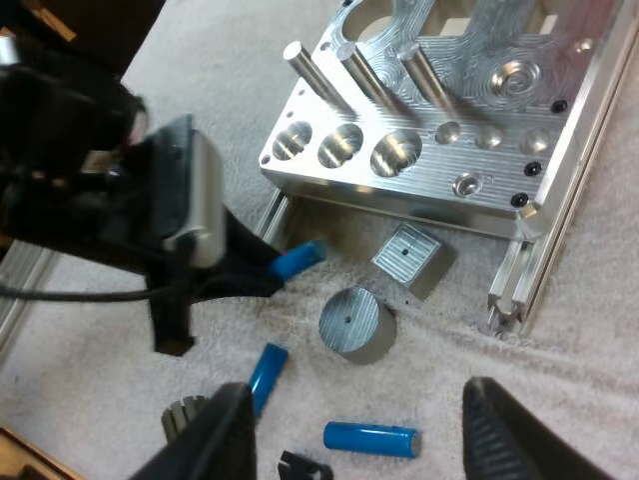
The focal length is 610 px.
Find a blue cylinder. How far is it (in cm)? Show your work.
Pixel: (353, 437)
Edges: (323, 435), (420, 443)
Size in pixels = √((420 - 323)² + (443 - 435)²) = 97 px
Real size ≈ 6.6 cm
Distance = focal length × real size / size in pixels = 610 × 6.6 / 97 = 41.5 cm
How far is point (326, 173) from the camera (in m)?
0.465
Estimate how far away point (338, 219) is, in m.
0.515
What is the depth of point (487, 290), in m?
0.417
